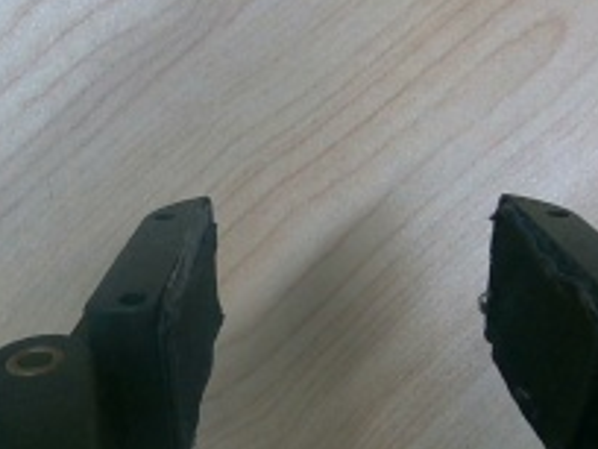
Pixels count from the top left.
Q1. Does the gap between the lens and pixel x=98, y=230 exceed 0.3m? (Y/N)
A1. N

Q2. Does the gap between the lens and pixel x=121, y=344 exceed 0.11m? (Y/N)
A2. N

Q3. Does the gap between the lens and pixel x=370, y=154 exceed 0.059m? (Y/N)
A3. Y

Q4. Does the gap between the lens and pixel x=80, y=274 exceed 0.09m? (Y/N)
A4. Y

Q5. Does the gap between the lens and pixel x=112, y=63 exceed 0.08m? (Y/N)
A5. Y

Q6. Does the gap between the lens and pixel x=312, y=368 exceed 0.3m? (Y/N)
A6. N

